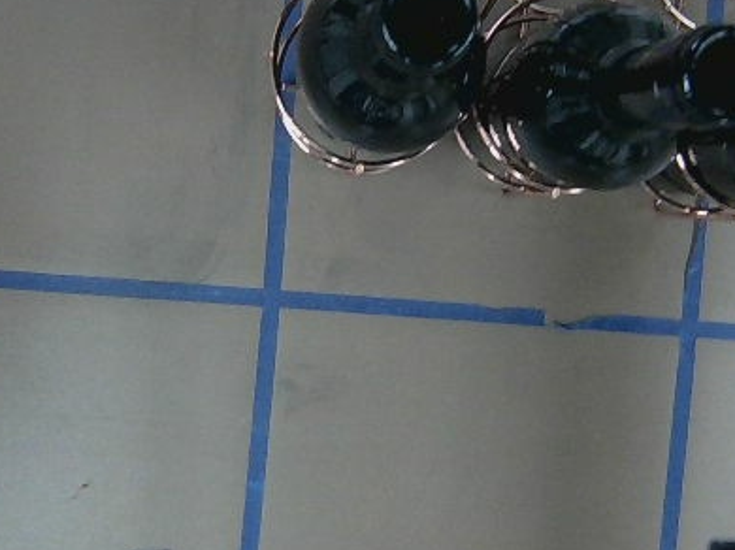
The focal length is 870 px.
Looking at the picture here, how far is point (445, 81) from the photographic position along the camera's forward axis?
1.011ft

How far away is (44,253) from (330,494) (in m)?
0.20

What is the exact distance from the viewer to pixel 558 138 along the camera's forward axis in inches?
12.53

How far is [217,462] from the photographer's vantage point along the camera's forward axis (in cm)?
48.6

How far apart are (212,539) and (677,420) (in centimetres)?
27.0

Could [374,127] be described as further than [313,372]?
No

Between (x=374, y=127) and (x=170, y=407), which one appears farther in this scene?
(x=170, y=407)

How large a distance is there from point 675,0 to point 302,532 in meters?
0.36

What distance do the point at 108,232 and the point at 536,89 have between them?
0.844 feet

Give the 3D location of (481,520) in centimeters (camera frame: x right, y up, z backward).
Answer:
(6.4, -13.9, -49.7)

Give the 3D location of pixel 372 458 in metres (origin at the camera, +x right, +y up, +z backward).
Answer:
(0.003, -0.102, -0.491)

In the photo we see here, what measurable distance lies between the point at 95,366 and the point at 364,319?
0.15 metres

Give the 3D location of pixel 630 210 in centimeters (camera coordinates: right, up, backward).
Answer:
(14.8, 3.7, -48.9)

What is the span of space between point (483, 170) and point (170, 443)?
228 millimetres

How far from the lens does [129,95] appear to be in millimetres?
469

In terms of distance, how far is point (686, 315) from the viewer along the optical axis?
0.49 metres

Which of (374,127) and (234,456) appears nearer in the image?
(374,127)

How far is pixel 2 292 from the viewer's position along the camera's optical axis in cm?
47.3

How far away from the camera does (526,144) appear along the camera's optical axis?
0.33 metres

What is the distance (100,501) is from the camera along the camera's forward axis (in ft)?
1.59

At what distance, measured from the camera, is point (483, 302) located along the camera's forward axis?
0.49m
